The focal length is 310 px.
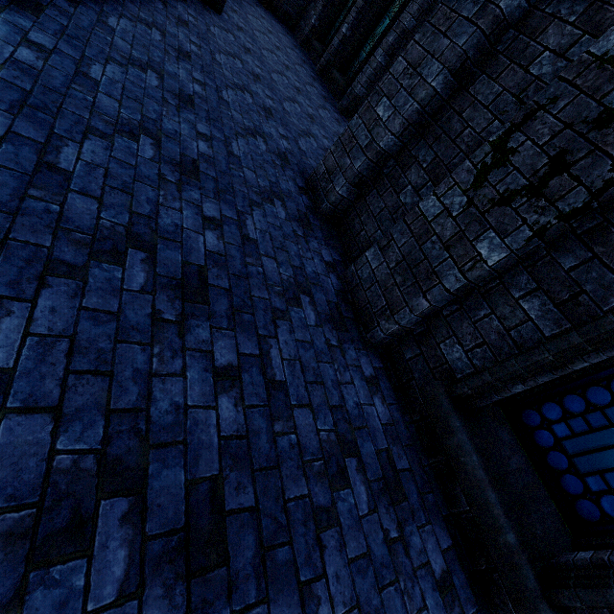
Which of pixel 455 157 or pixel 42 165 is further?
pixel 455 157

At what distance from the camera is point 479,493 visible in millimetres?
2176

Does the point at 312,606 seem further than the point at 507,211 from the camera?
No

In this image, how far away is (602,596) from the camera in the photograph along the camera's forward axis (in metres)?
1.67

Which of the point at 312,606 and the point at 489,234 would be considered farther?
the point at 489,234

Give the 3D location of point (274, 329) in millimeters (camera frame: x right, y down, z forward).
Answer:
(-265, 186, 2527)

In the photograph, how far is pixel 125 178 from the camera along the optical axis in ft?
8.02

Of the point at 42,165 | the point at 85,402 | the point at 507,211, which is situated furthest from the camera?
the point at 507,211

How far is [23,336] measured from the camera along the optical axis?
4.79 feet

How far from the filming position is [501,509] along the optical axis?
208 cm

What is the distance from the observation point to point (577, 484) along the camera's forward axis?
2.35 m

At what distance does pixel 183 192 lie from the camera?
2.80 m

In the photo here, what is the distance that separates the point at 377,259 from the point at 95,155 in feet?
8.77

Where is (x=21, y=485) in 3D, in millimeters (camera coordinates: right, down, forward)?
(-1106, 693, 1189)

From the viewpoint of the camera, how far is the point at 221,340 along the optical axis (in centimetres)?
214

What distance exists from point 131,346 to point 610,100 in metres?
3.42

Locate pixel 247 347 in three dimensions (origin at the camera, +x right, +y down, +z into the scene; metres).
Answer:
(-0.43, 0.30, 2.25)

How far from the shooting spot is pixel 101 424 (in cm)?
145

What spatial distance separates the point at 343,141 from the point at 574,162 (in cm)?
276

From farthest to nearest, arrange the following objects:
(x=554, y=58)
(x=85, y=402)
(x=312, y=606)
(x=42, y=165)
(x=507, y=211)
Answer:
(x=554, y=58), (x=507, y=211), (x=42, y=165), (x=312, y=606), (x=85, y=402)

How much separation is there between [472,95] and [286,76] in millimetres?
6734

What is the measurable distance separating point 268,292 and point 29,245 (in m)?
1.60

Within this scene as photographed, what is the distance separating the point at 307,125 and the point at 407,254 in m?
5.10
